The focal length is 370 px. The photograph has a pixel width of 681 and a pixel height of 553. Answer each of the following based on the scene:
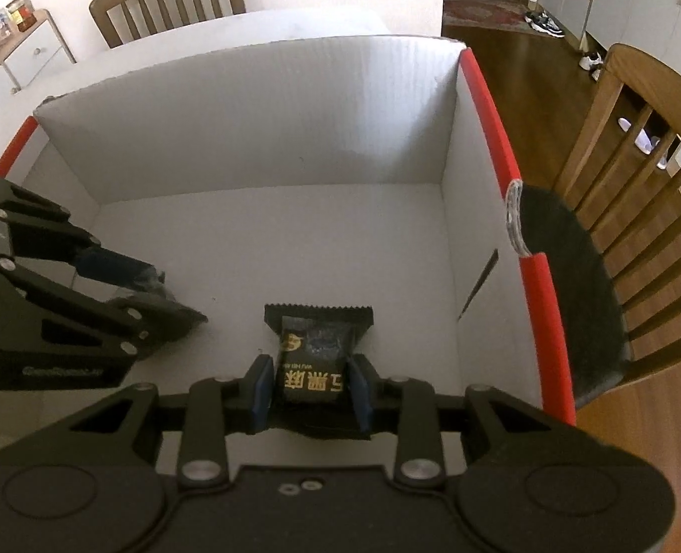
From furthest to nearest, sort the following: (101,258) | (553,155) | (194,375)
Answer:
(553,155)
(194,375)
(101,258)

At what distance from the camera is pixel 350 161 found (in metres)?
0.228

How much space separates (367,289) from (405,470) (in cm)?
15.6

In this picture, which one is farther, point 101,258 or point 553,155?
point 553,155

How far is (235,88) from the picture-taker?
0.180 meters

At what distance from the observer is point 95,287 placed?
0.221m

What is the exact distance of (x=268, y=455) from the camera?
0.171 meters

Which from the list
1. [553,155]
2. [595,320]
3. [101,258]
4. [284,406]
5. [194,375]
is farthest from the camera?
[553,155]

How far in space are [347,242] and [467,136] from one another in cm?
9.8

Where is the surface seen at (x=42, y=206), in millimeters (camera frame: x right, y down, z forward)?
(-153, -37, 143)

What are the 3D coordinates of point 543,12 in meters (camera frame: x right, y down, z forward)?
(1.432, -1.791, 1.778)

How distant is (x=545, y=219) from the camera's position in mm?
598

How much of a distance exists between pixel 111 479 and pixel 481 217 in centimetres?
15.3

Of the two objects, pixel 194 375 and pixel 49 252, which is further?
pixel 194 375

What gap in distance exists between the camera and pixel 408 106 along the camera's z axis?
7.43 inches

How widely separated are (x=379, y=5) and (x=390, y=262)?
110.8cm

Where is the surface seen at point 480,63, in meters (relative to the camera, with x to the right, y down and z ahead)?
(0.743, -1.094, 1.592)

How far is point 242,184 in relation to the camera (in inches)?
9.78

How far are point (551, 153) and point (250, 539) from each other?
63.88 inches

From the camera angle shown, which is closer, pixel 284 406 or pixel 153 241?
pixel 284 406

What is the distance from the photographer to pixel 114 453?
53 mm

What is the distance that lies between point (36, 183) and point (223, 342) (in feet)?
0.563

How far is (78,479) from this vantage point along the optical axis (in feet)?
0.142
